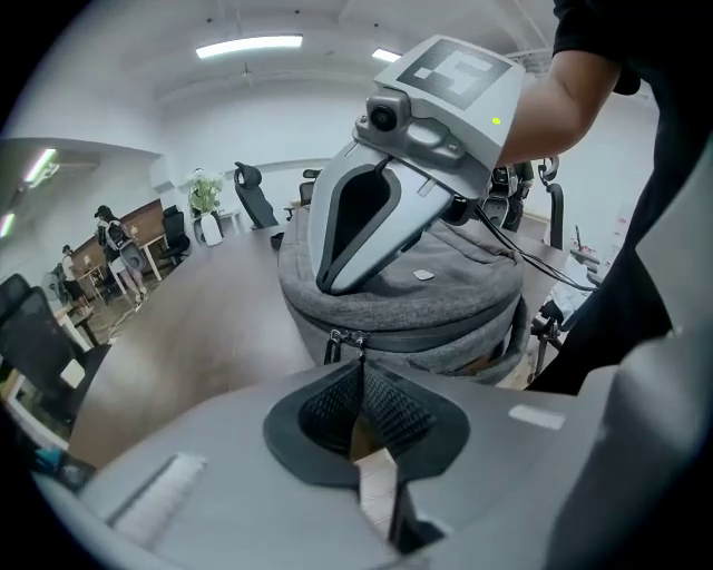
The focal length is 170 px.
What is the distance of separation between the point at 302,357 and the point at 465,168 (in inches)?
7.77

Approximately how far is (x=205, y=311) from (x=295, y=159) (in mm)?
3448

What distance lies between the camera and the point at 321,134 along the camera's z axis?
250.7 cm

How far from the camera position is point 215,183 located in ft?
1.423

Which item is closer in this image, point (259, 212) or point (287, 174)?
point (259, 212)

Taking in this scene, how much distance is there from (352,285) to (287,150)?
11.732 feet

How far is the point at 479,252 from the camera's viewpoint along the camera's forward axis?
22.5 cm

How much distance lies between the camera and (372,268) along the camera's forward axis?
0.331 ft

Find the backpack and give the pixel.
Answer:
(423, 306)

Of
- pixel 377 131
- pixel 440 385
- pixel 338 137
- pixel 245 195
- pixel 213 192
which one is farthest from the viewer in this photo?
pixel 338 137

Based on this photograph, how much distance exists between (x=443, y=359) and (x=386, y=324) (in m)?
0.046

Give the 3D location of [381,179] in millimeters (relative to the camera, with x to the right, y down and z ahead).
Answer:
(15, -71, 105)

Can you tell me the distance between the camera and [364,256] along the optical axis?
101 millimetres

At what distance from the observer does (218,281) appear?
285 mm

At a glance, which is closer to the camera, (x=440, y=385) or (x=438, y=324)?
(x=440, y=385)

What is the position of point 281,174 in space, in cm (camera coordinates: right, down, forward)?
(-143.5, -200.3, 263.3)

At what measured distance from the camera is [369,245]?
0.101 m

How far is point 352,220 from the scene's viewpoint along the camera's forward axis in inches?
4.58
